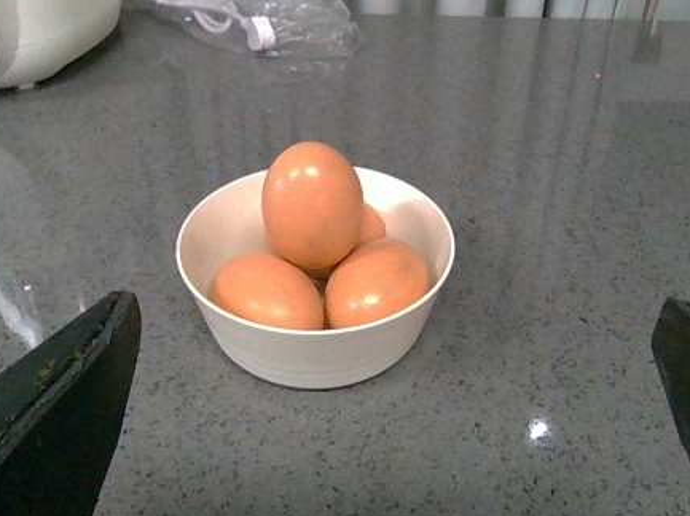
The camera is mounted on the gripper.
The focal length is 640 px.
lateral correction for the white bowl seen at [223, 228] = left
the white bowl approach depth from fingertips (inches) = 6.8
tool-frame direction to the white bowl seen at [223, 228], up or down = down
